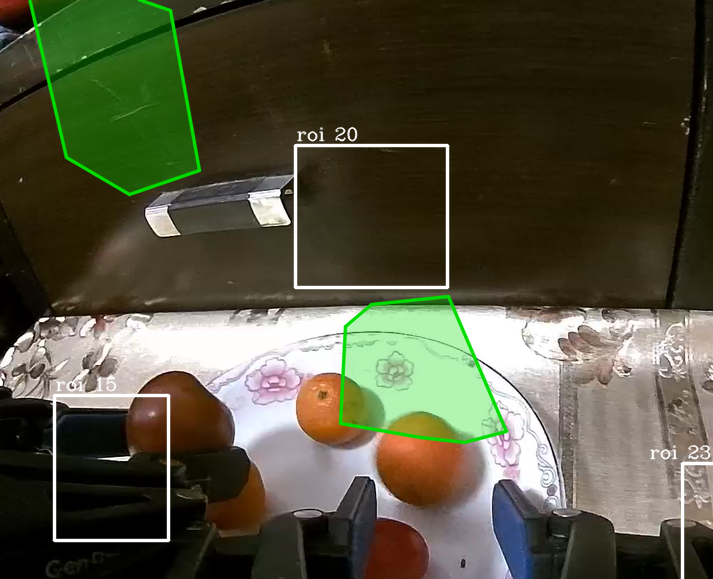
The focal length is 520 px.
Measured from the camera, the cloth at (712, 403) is 186 mm away.
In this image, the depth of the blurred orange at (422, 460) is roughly 166 mm.
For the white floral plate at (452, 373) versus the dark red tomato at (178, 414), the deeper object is the white floral plate.
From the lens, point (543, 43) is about 179 mm away.
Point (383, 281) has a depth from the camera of 272 mm.
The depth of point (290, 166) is 250 mm.
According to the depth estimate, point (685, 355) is 208 mm from the camera.
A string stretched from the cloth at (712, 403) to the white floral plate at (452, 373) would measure 120 mm.
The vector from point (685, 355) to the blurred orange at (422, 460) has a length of 142 mm.
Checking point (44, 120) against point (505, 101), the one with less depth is point (505, 101).
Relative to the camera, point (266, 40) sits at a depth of 214 mm.
